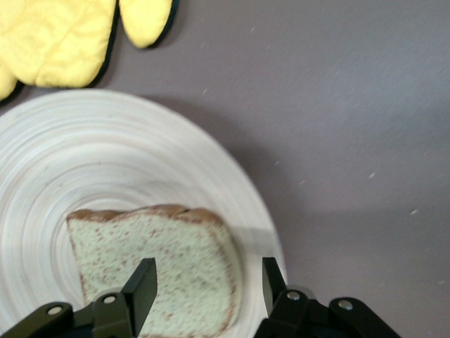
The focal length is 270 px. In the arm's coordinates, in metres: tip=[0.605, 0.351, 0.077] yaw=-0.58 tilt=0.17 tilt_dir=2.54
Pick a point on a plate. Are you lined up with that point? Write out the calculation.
Plate: at (140, 155)
Going straight down, the gripper lands at: (217, 251)
Gap right in the picture ≈ -0.060 m
Gap up in the picture ≈ 0.067 m
Picture right, in the arm's axes = (cos(yaw), sin(yaw)) = (cos(-0.58), sin(-0.58)) = (0.836, -0.548)
Picture up, in the arm's axes = (-sin(yaw), cos(yaw)) = (0.548, 0.836)
Move = gap right × picture right + gap up × picture up = -0.060 × (0.836, -0.548) + 0.067 × (0.548, 0.836) = (-0.013, 0.089) m
Goal = tip + move = (0.605, 0.351) + (-0.013, 0.089) = (0.592, 0.440) m
Length of the move = √((-0.013)² + 0.089²) = 0.090 m
Lined up (within 0.02 m)? 0.090 ≥ 0.02, so no
